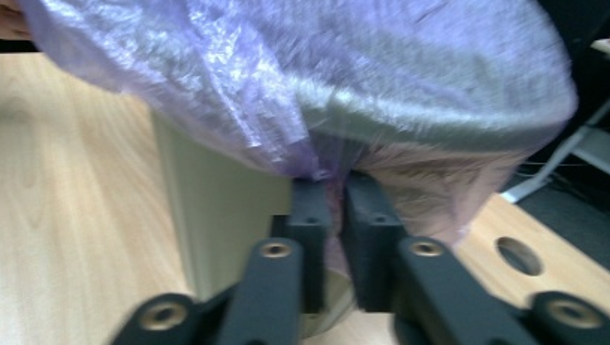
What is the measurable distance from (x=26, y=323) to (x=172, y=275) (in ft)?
0.285

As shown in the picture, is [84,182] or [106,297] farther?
[84,182]

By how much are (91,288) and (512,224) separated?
0.428 m

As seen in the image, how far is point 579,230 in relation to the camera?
1516 millimetres

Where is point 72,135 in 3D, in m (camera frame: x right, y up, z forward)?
(-0.242, 0.039, 0.335)

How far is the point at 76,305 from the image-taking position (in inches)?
8.39

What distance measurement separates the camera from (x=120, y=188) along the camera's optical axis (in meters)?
0.294

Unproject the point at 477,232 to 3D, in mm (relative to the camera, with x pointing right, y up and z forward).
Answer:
(192, -67, 361)

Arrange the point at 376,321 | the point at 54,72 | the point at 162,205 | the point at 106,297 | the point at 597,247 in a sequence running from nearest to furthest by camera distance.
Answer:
the point at 106,297 < the point at 376,321 < the point at 162,205 < the point at 54,72 < the point at 597,247

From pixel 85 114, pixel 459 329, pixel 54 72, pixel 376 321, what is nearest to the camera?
pixel 459 329

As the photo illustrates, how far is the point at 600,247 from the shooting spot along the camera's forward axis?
1.459 metres

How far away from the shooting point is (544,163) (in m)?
1.741

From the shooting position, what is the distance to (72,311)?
0.689 ft

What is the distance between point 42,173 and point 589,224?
2.080 m

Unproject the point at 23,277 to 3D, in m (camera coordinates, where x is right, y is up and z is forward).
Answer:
(-0.192, -0.071, 0.219)

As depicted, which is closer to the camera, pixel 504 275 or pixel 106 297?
pixel 106 297

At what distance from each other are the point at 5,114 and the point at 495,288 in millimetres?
525

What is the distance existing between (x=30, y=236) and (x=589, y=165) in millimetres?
2211

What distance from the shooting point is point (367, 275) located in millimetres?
76

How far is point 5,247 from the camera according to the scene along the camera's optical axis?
232 mm

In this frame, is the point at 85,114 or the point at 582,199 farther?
the point at 582,199

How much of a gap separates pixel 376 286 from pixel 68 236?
0.866 feet

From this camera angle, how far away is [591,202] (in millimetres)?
1700
